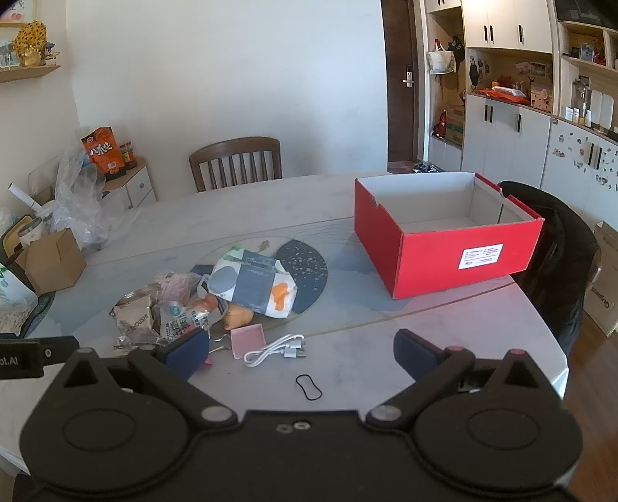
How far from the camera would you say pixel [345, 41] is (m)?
About 1.09 m
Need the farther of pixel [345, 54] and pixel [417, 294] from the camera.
Pixel [345, 54]
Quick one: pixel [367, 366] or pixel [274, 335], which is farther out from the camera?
Pixel [274, 335]
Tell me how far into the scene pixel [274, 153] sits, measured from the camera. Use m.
About 1.33 m
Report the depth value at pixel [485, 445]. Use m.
About 0.04 m
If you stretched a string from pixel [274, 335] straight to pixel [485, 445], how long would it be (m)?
About 0.34 m
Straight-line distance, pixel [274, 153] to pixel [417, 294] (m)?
About 1.14 m
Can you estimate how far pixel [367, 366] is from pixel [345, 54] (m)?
About 1.42 m
